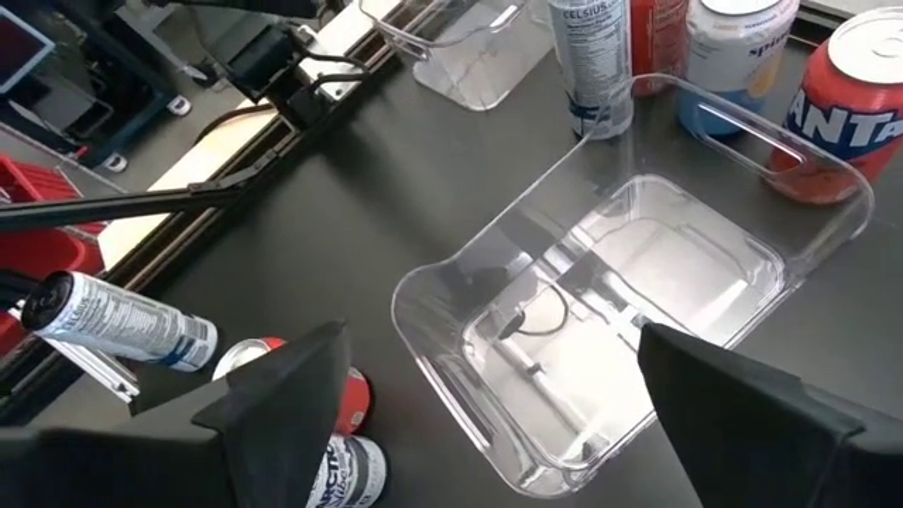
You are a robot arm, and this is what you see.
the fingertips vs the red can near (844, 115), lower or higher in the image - Lower
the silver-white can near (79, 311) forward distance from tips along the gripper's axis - 24 centimeters
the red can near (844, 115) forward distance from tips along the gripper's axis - 18 centimeters
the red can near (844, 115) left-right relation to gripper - Right
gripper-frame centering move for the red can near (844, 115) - 21 centimeters to the right, 4 centimeters up
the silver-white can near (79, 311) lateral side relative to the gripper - Left
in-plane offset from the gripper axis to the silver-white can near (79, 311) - 32 centimeters to the left, 12 centimeters down
